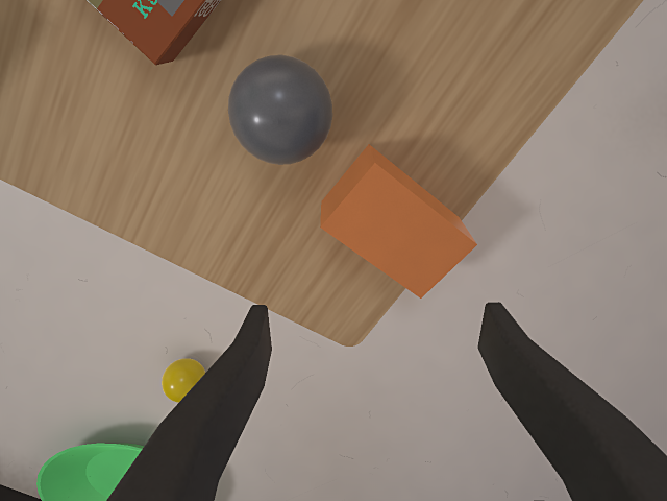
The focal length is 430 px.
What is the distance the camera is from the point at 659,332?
34.3 cm

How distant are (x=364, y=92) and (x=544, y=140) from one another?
0.388 ft

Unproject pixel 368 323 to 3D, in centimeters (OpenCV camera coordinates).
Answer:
(2.7, 5.7, 33.5)

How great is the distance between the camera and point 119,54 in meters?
0.245

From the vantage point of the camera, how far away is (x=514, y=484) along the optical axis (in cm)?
43.1

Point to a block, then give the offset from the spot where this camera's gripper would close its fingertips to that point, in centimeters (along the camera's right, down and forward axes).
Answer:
(394,223), offset (2.4, -3.8, 12.6)

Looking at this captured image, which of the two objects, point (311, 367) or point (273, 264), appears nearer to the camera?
point (273, 264)

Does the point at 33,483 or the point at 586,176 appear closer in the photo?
the point at 586,176

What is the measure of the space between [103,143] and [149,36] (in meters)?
0.085

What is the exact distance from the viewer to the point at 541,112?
0.860 feet

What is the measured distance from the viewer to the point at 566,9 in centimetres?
23.7

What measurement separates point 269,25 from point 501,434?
1.265 ft

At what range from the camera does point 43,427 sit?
38.7 cm

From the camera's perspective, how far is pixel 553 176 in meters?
0.282

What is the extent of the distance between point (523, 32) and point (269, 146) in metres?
0.158

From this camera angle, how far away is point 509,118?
0.264 metres

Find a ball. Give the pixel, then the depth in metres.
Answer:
(280, 110), 0.206 metres

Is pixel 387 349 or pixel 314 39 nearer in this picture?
pixel 314 39

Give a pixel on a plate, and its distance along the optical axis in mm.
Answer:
(85, 472), 410 mm

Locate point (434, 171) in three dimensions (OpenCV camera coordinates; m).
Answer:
(0.065, -0.051, 0.279)
